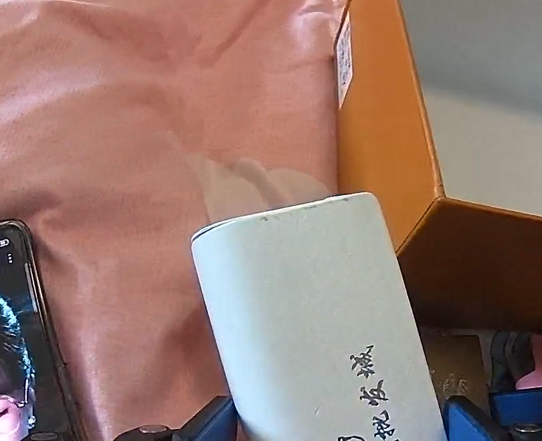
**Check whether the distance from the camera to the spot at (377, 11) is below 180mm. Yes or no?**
No

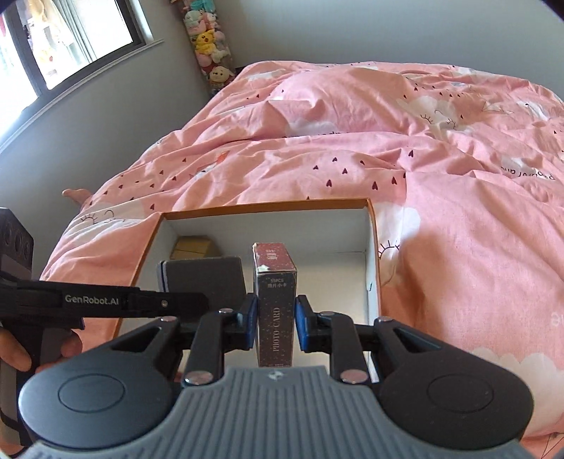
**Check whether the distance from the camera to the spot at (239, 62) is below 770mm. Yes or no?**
No

